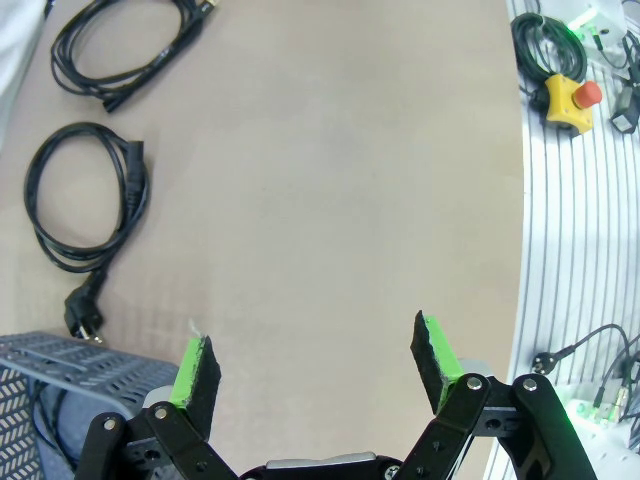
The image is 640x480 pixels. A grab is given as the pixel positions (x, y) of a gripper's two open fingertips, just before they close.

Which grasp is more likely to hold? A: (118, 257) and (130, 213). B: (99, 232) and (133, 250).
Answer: B

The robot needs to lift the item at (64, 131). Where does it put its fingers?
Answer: [[60, 277], [67, 230]]

